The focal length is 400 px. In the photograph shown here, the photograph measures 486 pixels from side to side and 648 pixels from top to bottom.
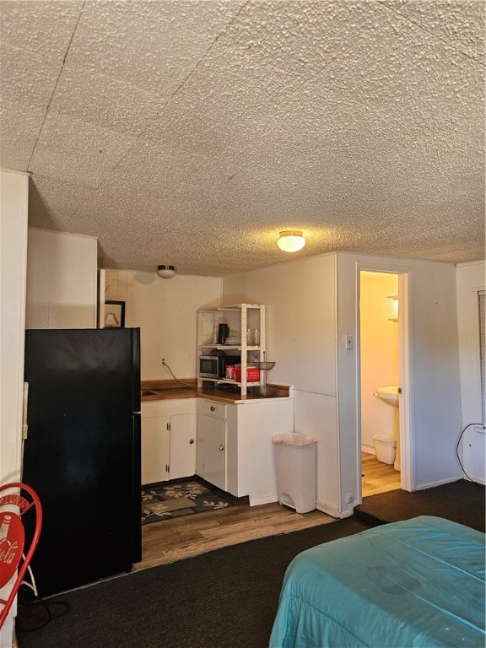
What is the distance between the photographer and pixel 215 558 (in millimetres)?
2844

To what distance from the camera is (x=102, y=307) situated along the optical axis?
3.21 metres

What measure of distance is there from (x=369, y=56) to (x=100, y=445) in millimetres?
2414

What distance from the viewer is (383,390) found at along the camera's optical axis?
4.89 metres

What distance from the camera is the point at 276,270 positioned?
432cm

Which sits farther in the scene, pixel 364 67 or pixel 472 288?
pixel 472 288

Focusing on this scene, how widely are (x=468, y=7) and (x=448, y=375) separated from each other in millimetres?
3877

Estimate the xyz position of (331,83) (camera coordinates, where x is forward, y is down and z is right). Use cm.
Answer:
(124, -74, 27)

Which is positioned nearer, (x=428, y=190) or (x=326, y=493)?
(x=428, y=190)

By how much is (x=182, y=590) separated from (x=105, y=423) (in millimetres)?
1128

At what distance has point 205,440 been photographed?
14.2 feet

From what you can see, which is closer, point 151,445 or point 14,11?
point 14,11

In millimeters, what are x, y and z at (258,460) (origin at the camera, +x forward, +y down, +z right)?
(3861, 1302, 149)

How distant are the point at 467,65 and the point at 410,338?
123 inches

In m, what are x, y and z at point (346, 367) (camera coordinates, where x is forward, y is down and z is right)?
(3.55, 0.38, 0.91)

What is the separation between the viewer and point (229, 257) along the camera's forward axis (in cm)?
401

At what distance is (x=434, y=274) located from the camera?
4.23m

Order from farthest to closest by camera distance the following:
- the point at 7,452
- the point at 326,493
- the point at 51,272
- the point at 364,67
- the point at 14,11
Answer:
1. the point at 326,493
2. the point at 51,272
3. the point at 7,452
4. the point at 364,67
5. the point at 14,11

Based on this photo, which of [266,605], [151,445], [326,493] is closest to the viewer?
[266,605]

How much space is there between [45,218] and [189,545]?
100 inches

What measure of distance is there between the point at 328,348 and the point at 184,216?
1739 mm

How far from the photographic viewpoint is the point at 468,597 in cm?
143

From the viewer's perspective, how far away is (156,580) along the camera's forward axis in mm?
2570
